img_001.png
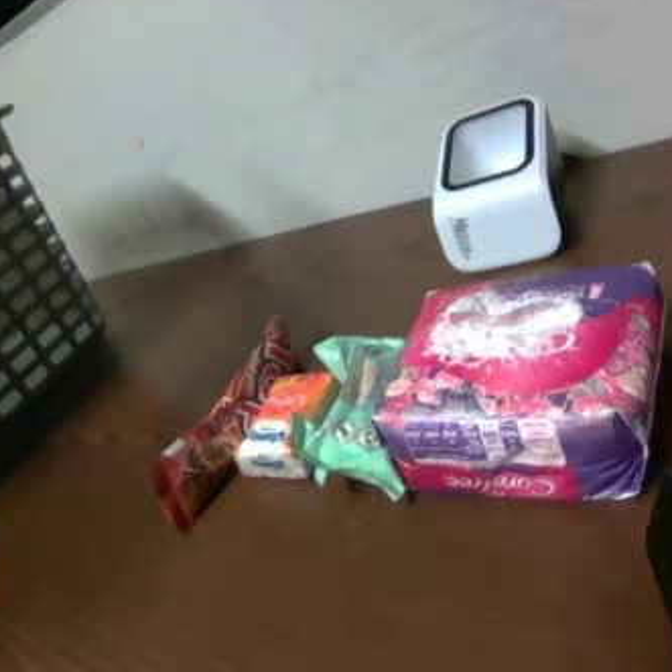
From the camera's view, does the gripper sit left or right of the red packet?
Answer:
right
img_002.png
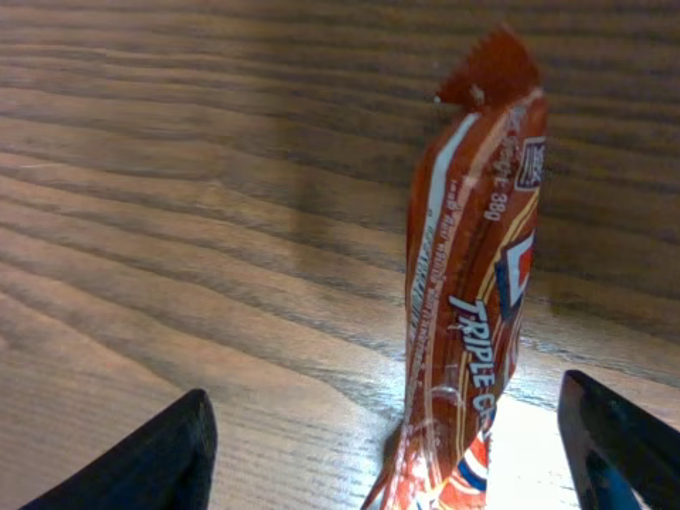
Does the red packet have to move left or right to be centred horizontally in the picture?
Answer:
left
